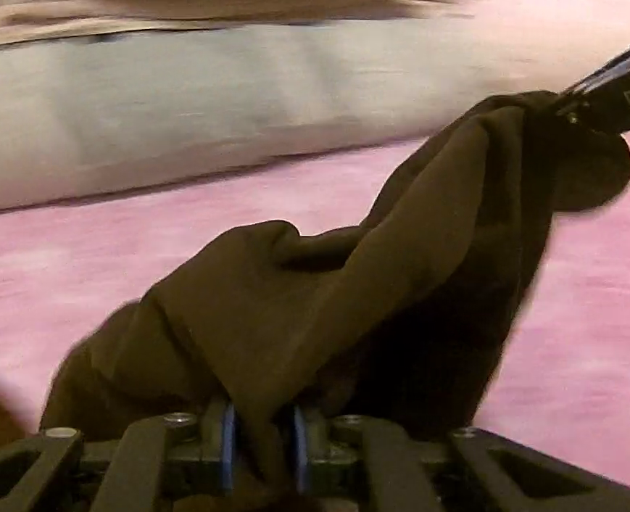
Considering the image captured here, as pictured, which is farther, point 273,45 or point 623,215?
point 273,45

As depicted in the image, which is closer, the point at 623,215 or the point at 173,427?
the point at 173,427

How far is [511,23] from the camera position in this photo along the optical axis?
28.48 inches

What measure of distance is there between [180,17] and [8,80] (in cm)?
25.4

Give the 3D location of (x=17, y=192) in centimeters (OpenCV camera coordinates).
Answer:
(-40.2, -9.0, 66.8)

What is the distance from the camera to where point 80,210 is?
2.176 ft

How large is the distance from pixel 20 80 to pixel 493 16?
26.88 inches

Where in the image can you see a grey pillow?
[148,112]

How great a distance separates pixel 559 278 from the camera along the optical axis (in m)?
0.511

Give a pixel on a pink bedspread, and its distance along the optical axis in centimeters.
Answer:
(61,294), 56.5 centimeters

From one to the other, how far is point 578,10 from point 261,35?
0.521 metres

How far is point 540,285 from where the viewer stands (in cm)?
50.8

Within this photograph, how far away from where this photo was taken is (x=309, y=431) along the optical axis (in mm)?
107

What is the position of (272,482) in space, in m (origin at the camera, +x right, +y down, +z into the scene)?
(-0.009, 0.049, 0.111)

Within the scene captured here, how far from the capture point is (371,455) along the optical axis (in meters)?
0.090

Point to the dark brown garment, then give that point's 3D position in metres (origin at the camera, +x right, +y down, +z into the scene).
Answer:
(351, 308), at (0.009, 0.012, 0.127)

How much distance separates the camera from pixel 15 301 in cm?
56.3

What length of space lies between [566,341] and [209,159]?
1.515ft

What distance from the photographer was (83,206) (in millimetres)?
669

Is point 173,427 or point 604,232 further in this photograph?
point 604,232
